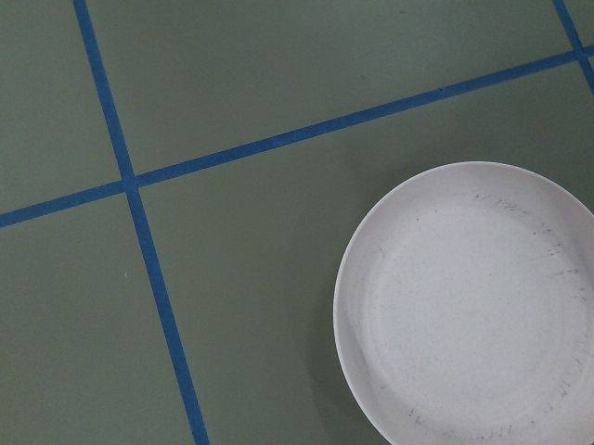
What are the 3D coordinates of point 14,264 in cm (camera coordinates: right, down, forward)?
(-21.8, 3.1, 33.1)

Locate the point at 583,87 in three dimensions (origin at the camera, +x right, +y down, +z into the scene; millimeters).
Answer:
(253, -121, 379)

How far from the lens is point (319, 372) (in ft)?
1.09

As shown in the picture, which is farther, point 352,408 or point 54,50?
point 54,50

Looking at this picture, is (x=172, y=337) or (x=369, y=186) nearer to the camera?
(x=172, y=337)

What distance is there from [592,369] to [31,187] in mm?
459

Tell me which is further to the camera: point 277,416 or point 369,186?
point 369,186

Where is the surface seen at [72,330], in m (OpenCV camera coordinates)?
(-0.170, 0.081, 0.327)

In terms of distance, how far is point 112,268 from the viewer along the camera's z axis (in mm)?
335

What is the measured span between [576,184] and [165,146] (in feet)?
1.14

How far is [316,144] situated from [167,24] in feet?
0.54

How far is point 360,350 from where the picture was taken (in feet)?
1.07

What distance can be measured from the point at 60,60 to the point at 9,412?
0.28 metres

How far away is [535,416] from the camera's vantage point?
1.068ft

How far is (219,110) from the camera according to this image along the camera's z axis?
35.8 cm

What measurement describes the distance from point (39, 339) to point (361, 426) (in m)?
0.25

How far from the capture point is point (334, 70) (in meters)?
0.37

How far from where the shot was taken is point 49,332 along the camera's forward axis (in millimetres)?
326

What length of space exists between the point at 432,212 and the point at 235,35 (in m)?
0.22

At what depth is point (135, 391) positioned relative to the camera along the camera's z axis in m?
0.32

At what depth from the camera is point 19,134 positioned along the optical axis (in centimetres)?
34.5
